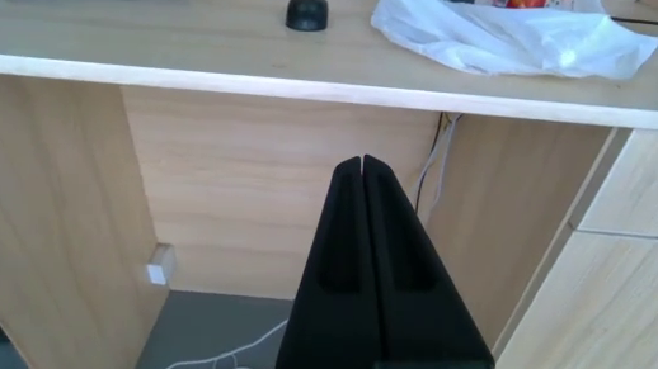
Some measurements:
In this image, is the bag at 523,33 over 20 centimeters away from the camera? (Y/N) Y
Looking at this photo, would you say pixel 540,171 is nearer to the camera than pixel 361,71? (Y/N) N
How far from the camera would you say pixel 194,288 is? 132.4 centimeters
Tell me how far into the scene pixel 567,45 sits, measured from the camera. 34.1 centimeters
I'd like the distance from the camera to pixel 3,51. 40.4 centimeters
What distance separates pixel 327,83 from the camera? 38.0 centimeters
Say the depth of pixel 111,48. 42.5 centimeters
